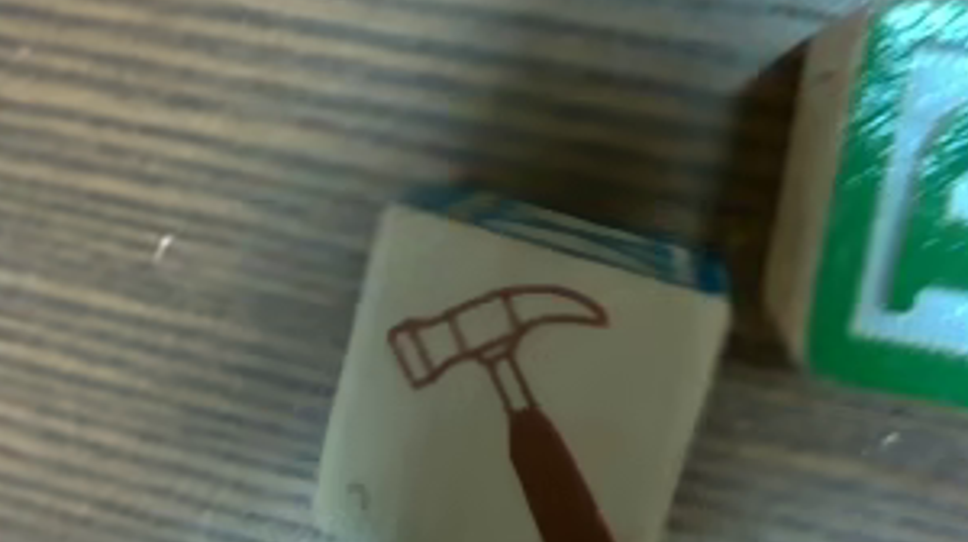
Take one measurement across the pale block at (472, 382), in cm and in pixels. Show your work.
Actual size ≈ 2.8 cm
Endpoints: (349, 343), (684, 449)
Size in the image = √((684 − 349)² + (449 − 343)²) = 351 px
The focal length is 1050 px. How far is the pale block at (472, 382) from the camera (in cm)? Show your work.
Depth = focal length × actual size ÷ size in the image = 1050 × 2.8 ÷ 351 = 8.4 cm
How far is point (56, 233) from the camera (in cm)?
12.6
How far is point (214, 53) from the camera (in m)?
0.12
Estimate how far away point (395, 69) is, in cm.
11.5
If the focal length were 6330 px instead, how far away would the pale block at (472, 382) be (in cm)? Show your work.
Depth = focal length × actual size ÷ size in the image = 6330 × 2.8 ÷ 351 = 50.5 cm
